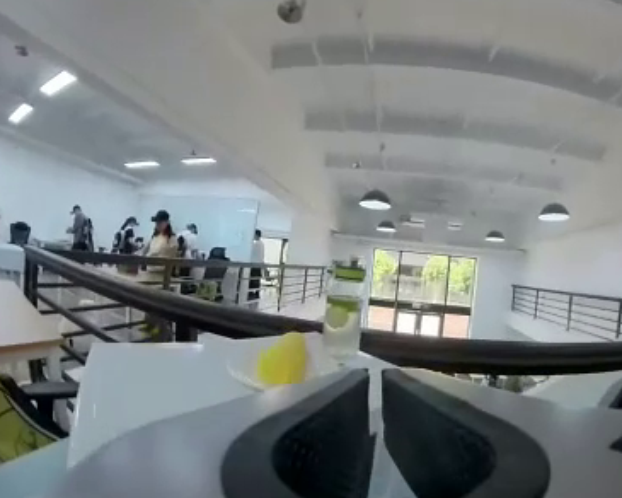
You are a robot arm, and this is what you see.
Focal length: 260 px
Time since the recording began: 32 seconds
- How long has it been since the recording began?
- 32 seconds
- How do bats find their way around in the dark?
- Many bats make high-pitched sounds and listen for the echoes.
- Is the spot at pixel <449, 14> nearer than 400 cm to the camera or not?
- Yes
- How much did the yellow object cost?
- The photo can't tell me that.
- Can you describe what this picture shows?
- A black two-jawed gripper points towards a yellow object on a white dish and a clear container with green items in it, with a railing, several people and a bright, high-ceilinged room beyond.
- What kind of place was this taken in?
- A large white indoor space, on an upper level
